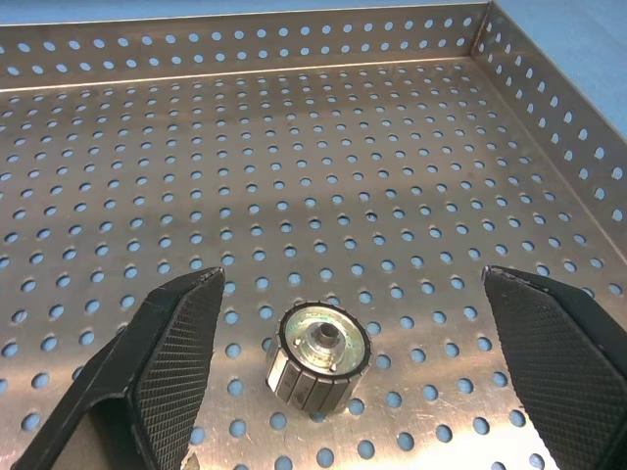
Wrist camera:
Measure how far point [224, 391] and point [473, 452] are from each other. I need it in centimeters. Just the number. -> 10.6
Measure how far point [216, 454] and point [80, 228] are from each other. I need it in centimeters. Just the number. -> 14.4
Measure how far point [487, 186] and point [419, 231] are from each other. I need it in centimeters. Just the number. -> 6.4
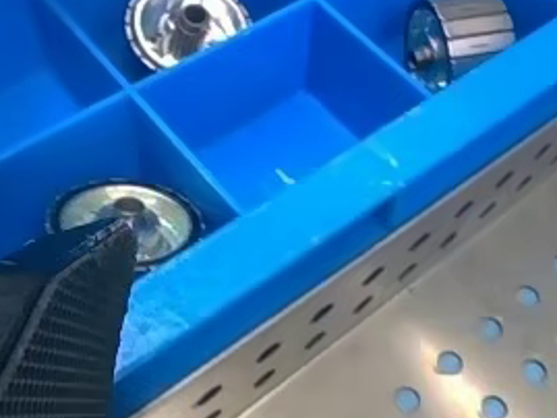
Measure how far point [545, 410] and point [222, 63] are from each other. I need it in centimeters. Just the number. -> 12.5
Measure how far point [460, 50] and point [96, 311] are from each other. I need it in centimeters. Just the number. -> 16.5
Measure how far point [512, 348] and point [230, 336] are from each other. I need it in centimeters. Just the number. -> 9.4
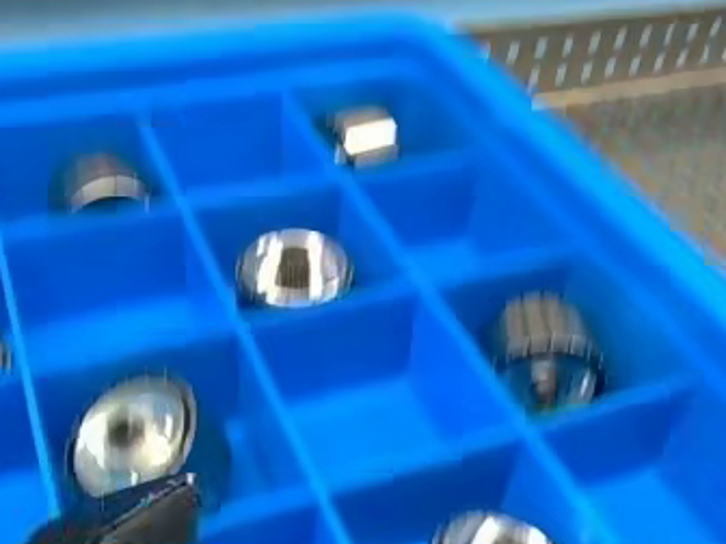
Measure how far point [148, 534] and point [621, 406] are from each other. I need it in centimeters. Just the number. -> 14.8
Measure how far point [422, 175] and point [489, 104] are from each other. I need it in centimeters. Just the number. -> 3.3
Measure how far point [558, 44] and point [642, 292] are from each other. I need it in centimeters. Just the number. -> 22.9
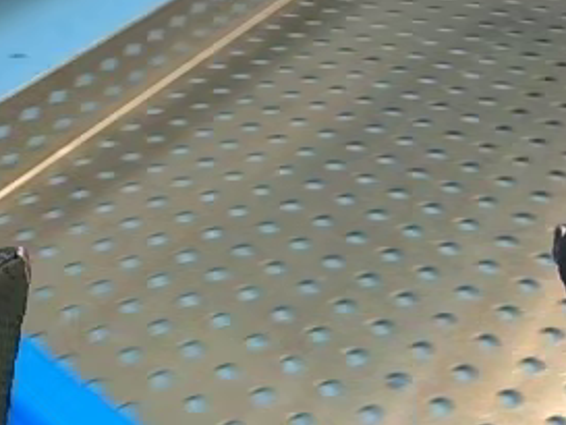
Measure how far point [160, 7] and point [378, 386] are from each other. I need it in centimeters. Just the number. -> 20.8
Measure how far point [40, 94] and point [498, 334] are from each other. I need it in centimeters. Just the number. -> 20.5
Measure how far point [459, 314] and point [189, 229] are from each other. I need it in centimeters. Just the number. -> 10.5
